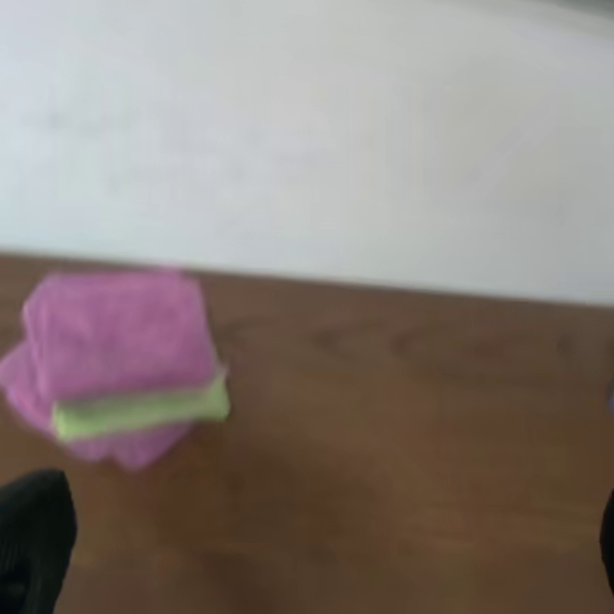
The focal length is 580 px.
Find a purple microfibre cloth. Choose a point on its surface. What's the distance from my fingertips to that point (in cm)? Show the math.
Where the fingertips would meet: at (327, 498), depth ≈ 9.5 cm
Purple microfibre cloth: at (116, 325), depth ≈ 50.4 cm
Ahead = object depth - fingertip depth = 50.4 - 9.5 = 40.9 cm
Right of the fingertips ≈ -18.7 cm
Down from the fingertips ≈ -0.6 cm
Total distance = √(ahead² + right² + down²) = √(40.9² + (-18.7)² + (-0.6)²) = 45.0 cm
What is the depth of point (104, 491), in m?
0.489
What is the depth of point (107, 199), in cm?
66.6
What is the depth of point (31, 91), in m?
0.583
